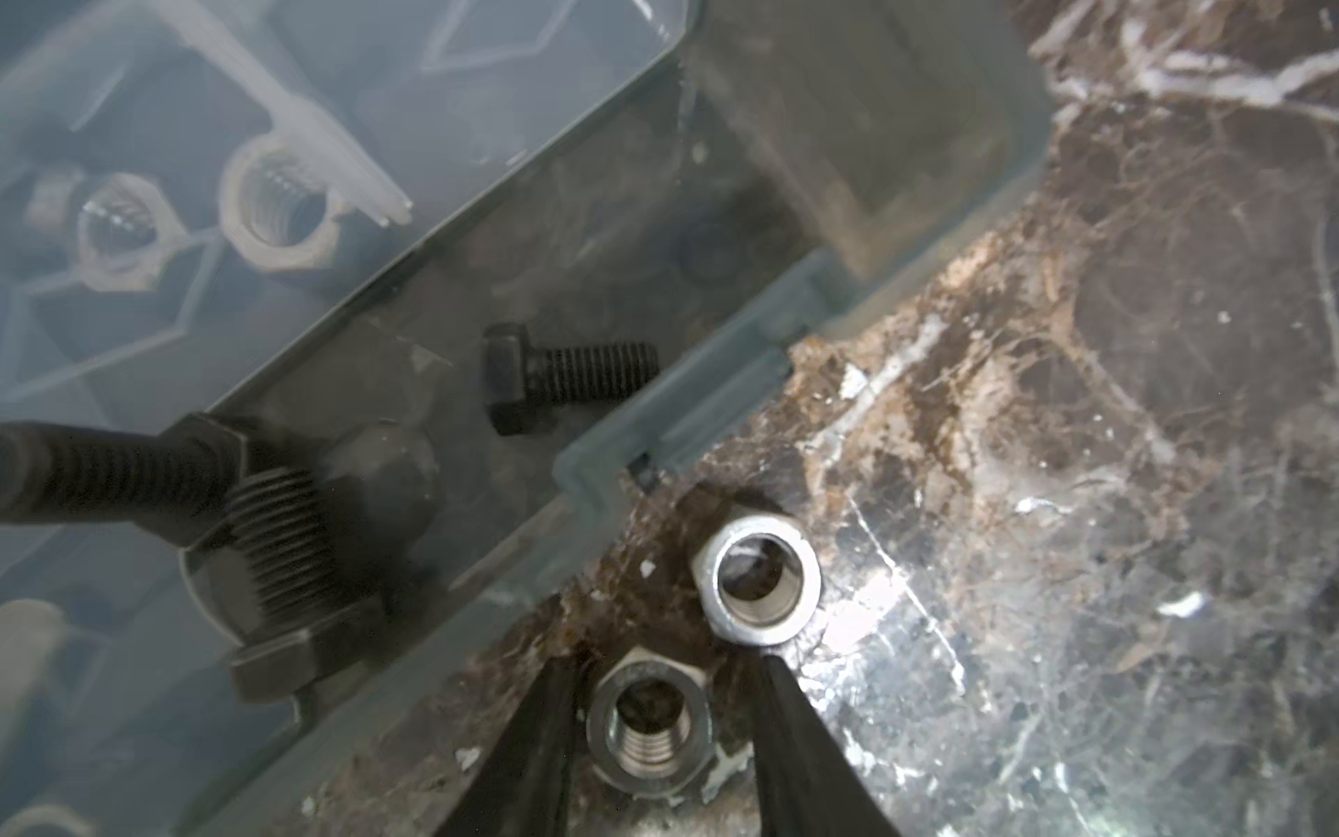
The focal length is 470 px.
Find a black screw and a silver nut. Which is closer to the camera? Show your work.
Black screw: pixel (109, 478), depth ≈ 7.0 cm
Silver nut: pixel (760, 617), depth ≈ 9.2 cm
Depths: 7.0 < 9.2
Closer to the camera: black screw
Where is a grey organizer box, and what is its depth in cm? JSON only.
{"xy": [662, 134], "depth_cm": 10.3}
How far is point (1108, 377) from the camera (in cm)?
10.5
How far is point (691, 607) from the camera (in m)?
0.100
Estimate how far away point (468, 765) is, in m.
0.097
